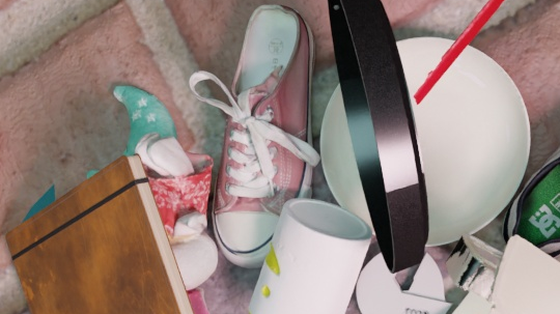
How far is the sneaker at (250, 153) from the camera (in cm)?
84.4
